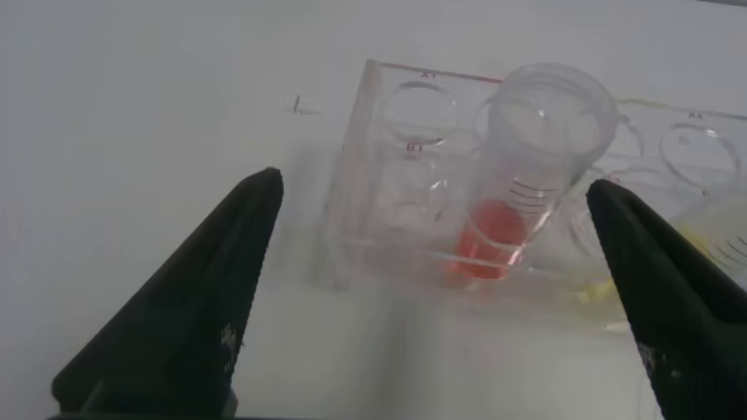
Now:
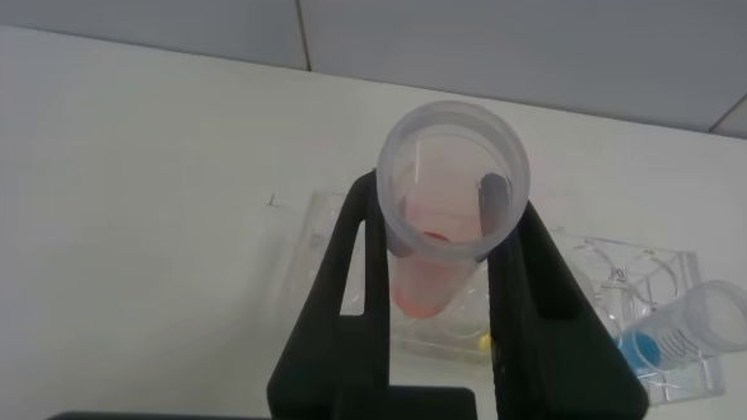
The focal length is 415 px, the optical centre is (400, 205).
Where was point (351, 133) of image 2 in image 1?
[395, 22]
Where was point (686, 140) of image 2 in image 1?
out of view
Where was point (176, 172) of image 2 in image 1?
[166, 70]
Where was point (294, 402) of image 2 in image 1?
on the gripper
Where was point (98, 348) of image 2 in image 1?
[64, 295]
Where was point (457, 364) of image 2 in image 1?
[564, 314]
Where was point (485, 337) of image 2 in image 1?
[600, 278]
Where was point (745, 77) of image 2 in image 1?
out of view
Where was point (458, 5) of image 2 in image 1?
out of view
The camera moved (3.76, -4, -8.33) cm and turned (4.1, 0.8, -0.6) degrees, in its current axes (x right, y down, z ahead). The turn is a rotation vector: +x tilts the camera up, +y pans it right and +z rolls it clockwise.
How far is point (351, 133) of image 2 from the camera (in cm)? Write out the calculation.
Same point in image 1: (395, 22)
Lens distortion: small
Corrected for the turn = (395, 22) rotated by (-4.1, -0.8, 0.6) degrees = (391, 56)
Parallax in y = 56 − 133 = -77 px
Pixels from centre = 56 − 205 = -149 px
Depth = (focal length × move down − pixels from centre × move ahead) ÷ parallax = (415 × (-4) − (-149) × (-8.33)) ÷ (-77) = (-1660 − 1241.17) ÷ (-77) = -2901.17 ÷ (-77) = 37.7 cm
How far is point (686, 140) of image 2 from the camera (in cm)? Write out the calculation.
Same point in image 1: out of view, so can't triangulate
Depth ≈ 39.5 cm
